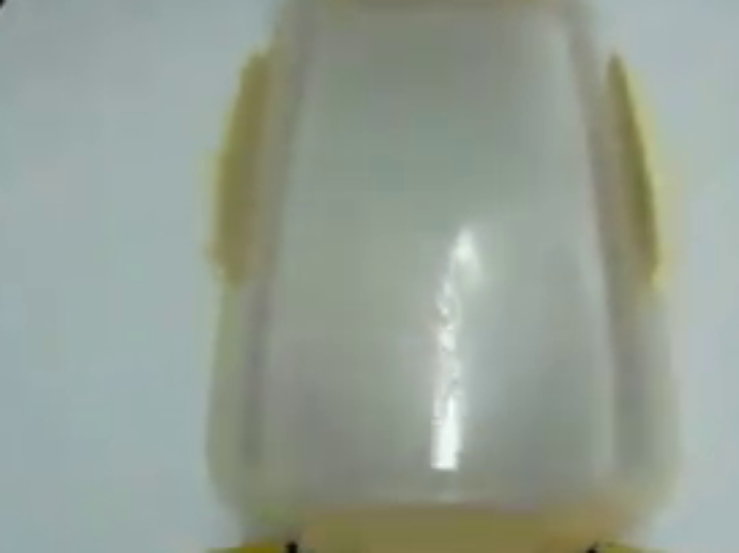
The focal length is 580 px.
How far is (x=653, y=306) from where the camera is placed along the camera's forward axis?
0.13 meters

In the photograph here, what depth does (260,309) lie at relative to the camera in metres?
0.14

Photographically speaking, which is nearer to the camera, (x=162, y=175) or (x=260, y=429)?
(x=260, y=429)

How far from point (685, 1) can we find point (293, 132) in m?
0.16

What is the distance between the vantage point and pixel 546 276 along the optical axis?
13.6 centimetres

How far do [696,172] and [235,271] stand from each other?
0.13 m

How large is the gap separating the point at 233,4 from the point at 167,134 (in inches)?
2.46

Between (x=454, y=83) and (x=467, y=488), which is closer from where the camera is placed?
(x=467, y=488)

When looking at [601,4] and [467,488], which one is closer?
[467,488]

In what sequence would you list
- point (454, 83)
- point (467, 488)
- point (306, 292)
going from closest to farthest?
point (467, 488)
point (306, 292)
point (454, 83)

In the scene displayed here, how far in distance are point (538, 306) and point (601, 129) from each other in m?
0.06

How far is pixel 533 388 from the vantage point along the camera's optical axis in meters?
0.13

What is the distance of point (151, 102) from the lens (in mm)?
180

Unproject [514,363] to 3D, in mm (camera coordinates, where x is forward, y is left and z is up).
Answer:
(129, -33, -20)

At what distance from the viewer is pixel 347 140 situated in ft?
0.52

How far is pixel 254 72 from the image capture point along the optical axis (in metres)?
0.18

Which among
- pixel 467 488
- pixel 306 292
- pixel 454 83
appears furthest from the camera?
pixel 454 83

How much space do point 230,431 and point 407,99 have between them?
0.10 meters

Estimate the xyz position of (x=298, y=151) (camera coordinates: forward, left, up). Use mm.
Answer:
(159, 20, 35)

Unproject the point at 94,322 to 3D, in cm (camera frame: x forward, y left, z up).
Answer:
(15.0, 7.8, -1.2)

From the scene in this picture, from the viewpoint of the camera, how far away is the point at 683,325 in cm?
13.2

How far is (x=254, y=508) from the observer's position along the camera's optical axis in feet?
0.41

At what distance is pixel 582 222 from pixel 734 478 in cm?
7.8
